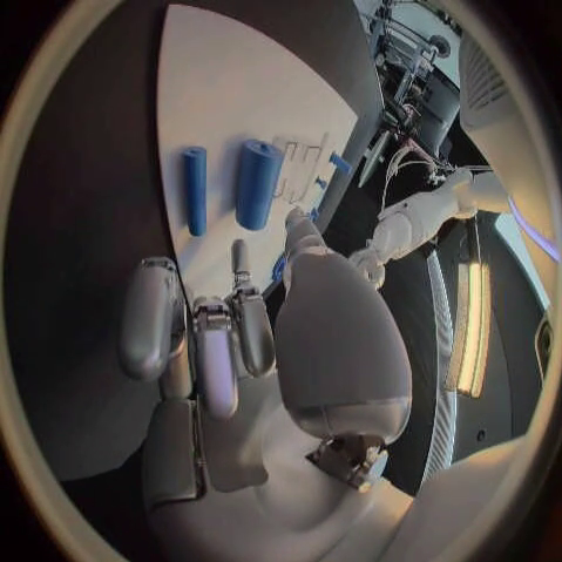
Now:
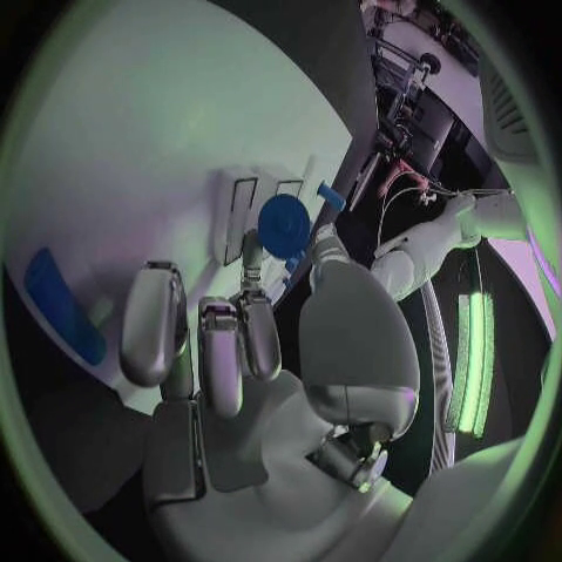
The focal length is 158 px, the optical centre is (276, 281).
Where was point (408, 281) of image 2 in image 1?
[407, 240]
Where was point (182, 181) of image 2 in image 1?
[261, 138]
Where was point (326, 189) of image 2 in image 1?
[337, 158]
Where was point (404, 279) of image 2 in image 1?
[402, 239]
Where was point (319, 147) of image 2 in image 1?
[331, 125]
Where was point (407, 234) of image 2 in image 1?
[407, 200]
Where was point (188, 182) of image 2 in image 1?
[263, 139]
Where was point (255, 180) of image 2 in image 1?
[296, 143]
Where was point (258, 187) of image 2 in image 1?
[297, 148]
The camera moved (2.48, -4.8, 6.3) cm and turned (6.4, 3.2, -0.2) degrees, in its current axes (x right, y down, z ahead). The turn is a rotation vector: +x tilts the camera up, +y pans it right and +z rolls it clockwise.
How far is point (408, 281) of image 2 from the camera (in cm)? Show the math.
In image 1: (407, 240)
Lens distortion: too large to triangulate
Depth ≈ 26.6 cm
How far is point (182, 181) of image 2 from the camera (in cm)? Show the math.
In image 1: (261, 138)
Lens distortion: too large to triangulate
Depth ≈ 6.2 cm
